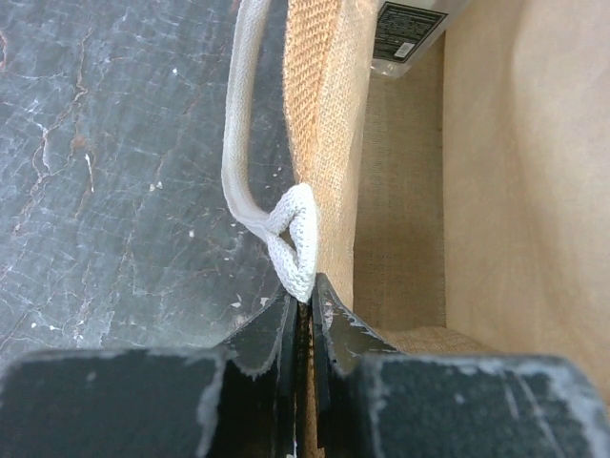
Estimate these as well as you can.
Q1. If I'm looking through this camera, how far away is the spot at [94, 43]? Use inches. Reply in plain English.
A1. The distance between the lens and the spot at [94, 43] is 13.0 inches.

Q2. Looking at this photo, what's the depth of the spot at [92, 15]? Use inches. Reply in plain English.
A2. The z-distance from the camera to the spot at [92, 15] is 13.0 inches.

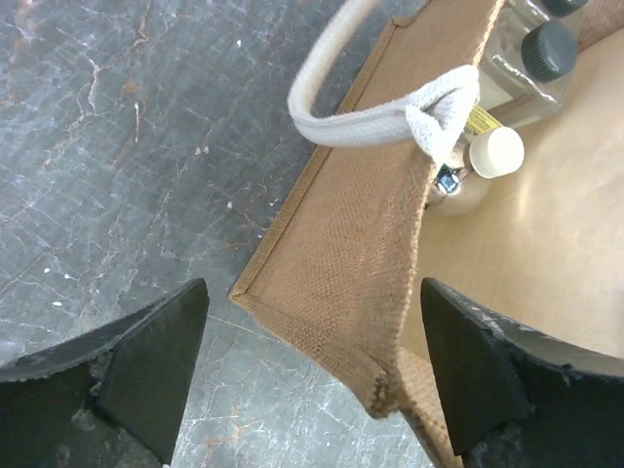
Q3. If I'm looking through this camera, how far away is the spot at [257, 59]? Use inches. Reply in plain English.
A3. The distance between the lens and the spot at [257, 59] is 13.9 inches.

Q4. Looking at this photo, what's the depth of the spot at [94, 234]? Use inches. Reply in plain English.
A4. The z-distance from the camera to the spot at [94, 234] is 11.7 inches.

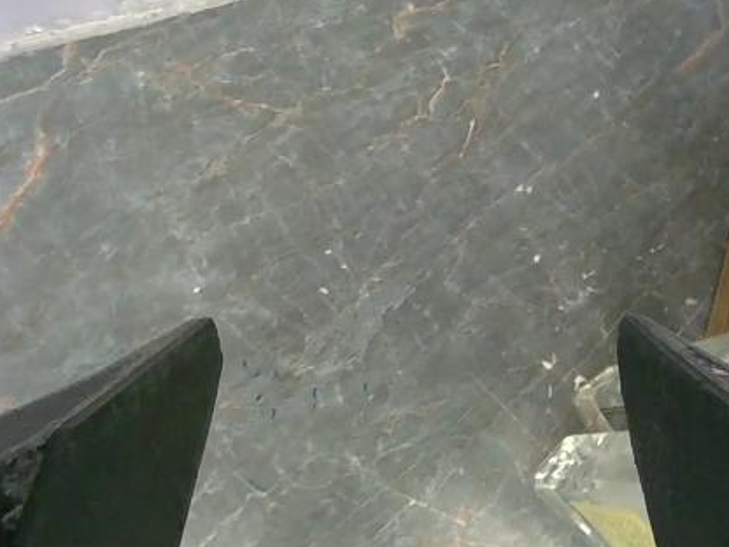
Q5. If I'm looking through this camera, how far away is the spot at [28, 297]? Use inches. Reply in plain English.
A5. The distance between the lens and the spot at [28, 297] is 16.8 inches.

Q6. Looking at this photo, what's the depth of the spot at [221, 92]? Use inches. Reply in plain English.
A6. The z-distance from the camera to the spot at [221, 92] is 18.8 inches.

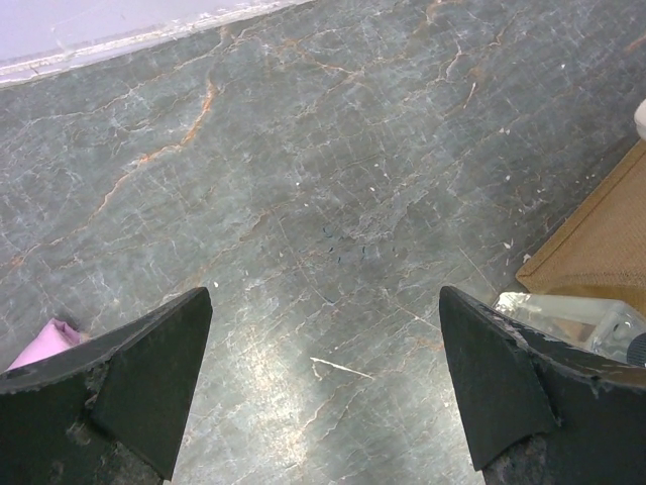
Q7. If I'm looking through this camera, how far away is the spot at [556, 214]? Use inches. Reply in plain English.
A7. The distance between the lens and the spot at [556, 214] is 17.0 inches.

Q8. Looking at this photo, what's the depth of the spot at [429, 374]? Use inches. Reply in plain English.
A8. The z-distance from the camera to the spot at [429, 374] is 16.0 inches.

